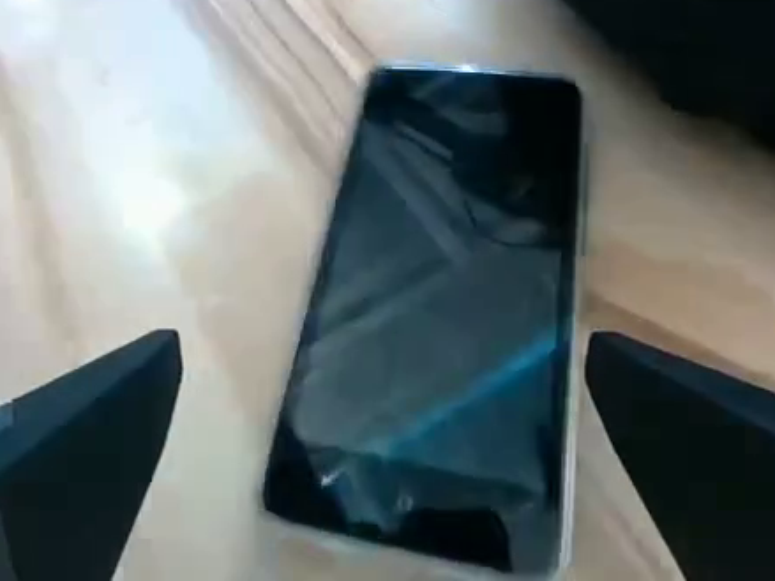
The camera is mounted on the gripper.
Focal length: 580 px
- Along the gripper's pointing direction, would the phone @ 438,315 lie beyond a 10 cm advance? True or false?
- false
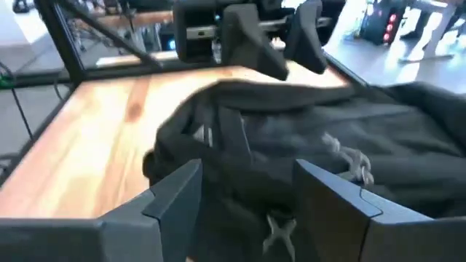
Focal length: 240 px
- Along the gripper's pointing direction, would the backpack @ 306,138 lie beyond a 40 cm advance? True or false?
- false
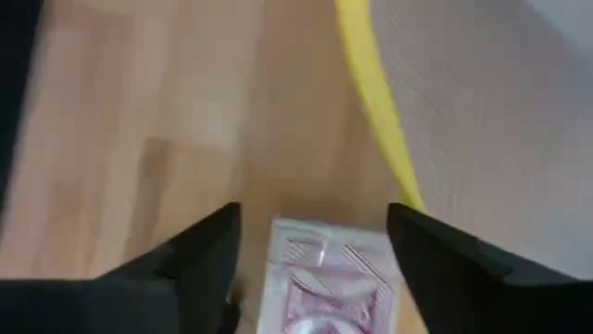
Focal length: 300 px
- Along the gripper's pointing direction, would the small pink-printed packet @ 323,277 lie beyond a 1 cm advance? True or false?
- true
